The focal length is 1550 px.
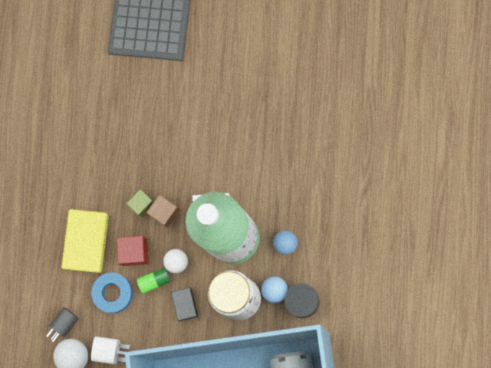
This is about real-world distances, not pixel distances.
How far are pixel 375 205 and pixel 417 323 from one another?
20.7 centimetres

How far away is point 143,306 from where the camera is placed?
8.469 ft

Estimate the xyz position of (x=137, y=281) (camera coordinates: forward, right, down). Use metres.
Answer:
(2.564, -0.179, 0.162)

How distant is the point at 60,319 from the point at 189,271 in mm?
229

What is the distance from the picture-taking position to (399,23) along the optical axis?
102.45 inches

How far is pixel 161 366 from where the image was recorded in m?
2.560

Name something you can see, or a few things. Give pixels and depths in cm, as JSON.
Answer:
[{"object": "block", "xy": [163, 211], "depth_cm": 256.3}, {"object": "ball", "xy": [70, 354], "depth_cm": 252.7}]

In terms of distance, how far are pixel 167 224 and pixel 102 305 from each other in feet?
0.568

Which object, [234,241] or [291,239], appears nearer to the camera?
[234,241]

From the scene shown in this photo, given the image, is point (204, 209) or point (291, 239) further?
point (291, 239)

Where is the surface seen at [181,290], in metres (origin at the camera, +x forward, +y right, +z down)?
(2.558, -0.106, 0.176)

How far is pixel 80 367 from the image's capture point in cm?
253.9

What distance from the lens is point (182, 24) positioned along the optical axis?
263.1 centimetres

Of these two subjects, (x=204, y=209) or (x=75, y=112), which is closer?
(x=204, y=209)

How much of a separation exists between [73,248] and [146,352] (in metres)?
0.309

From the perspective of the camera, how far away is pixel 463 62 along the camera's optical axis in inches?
101.56

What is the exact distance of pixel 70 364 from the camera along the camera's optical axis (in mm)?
2528

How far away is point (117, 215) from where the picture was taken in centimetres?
260.9
